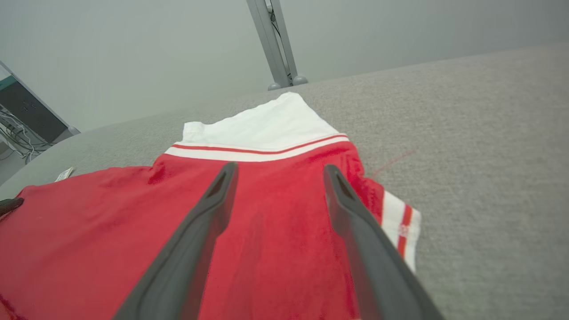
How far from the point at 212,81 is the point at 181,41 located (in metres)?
0.120

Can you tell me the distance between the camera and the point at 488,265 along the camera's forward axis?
8.7cm

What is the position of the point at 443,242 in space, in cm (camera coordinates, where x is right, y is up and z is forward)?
(7.6, -4.0, 9.9)

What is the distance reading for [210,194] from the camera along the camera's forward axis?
0.086m

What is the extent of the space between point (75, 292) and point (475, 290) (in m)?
0.217

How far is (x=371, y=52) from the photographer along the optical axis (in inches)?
19.25

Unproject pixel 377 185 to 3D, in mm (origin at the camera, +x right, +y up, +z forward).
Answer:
(54, -16, 121)

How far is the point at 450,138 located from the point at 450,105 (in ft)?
0.135

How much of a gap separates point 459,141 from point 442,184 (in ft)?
0.130

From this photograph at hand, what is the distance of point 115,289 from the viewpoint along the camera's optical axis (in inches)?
4.89

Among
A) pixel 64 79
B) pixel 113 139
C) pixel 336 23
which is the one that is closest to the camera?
pixel 113 139

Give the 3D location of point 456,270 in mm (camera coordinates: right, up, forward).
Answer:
(76, -49, 90)

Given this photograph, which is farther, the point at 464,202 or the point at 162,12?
the point at 162,12

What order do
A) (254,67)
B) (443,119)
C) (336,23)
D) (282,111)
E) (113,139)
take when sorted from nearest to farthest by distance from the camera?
(443,119)
(282,111)
(113,139)
(336,23)
(254,67)

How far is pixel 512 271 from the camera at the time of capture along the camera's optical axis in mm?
83

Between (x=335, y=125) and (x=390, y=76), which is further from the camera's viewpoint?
(x=390, y=76)

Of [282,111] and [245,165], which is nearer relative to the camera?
[245,165]

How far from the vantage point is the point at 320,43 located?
0.501m

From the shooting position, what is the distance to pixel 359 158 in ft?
0.461

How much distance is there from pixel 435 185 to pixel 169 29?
2.112 ft

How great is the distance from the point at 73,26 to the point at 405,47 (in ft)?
2.824

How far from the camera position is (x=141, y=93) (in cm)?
69.2

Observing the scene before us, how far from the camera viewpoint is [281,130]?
199mm
